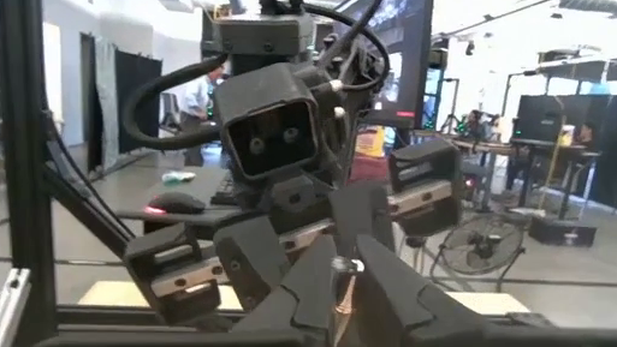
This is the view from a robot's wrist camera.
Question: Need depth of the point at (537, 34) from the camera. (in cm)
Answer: 464.4

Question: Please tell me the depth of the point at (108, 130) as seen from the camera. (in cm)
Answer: 487.9

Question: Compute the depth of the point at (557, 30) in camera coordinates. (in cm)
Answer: 461.0

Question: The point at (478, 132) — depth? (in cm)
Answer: 472.1

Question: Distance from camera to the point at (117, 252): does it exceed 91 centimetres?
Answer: nope

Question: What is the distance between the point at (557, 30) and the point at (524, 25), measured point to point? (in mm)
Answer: 373

